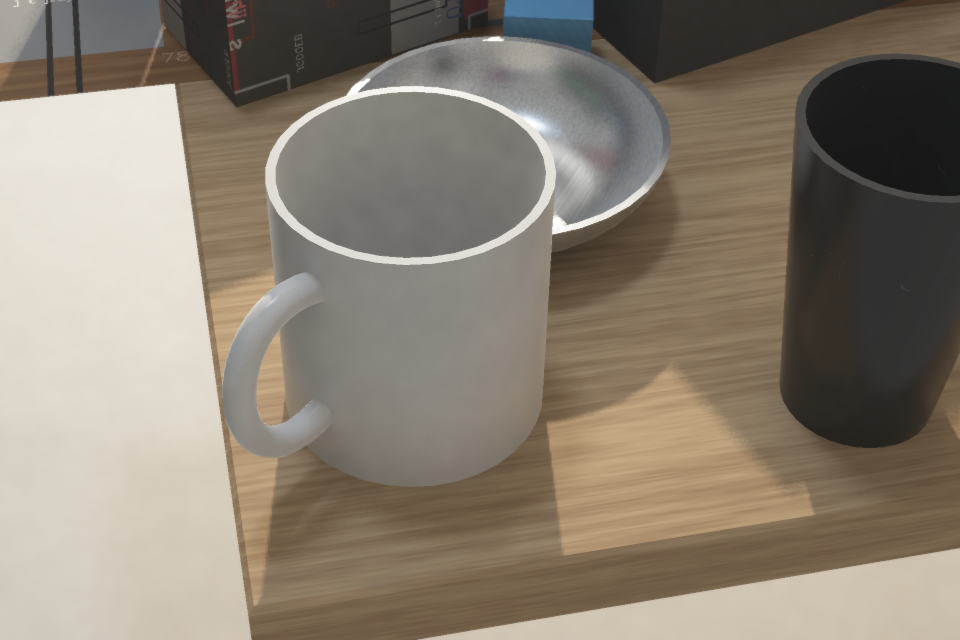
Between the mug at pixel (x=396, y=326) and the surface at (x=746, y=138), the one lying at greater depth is the surface at (x=746, y=138).
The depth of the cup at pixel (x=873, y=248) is 47 centimetres.
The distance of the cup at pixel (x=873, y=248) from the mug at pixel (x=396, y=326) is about 14 centimetres.
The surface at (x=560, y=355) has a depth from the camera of 57 centimetres.
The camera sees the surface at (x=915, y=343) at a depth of 50 centimetres.
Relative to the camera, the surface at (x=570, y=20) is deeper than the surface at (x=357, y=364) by 17 centimetres.
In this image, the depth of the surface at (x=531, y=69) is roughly 66 centimetres.
